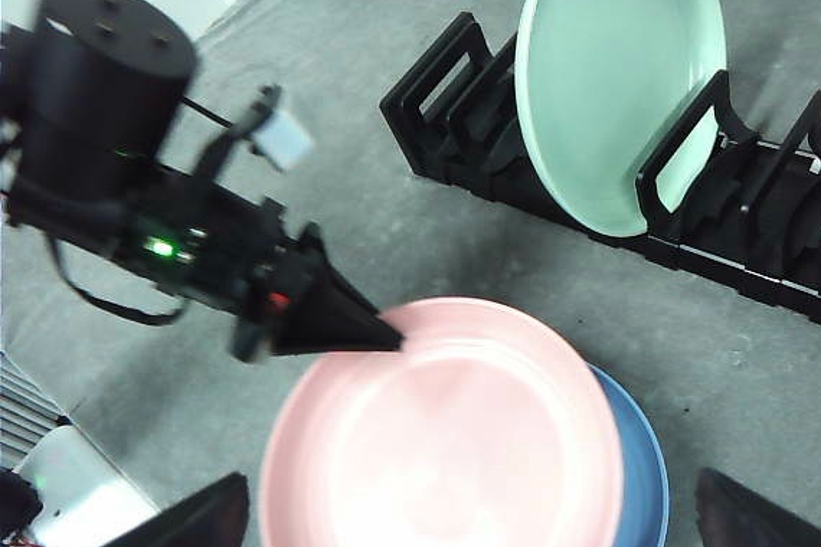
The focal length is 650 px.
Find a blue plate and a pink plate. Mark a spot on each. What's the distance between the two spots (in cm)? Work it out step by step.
Blue plate: pixel (641, 497), depth: about 36.8 cm
Pink plate: pixel (448, 497), depth: about 36.6 cm
Gap in the image plane: about 10.9 cm
Depth gap = 36.8 - 36.6 = 0.2 cm
Total distance = sqrt(gap in the image plane^2 + depth gap^2) = sqrt(10.9^2 + 0.2^2) = 10.9 cm
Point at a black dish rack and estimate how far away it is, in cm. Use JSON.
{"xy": [807, 209], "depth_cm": 42.2}
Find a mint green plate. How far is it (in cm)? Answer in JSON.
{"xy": [620, 110], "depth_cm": 44.2}
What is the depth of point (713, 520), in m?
0.114
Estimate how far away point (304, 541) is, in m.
0.354
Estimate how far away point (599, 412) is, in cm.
33.4
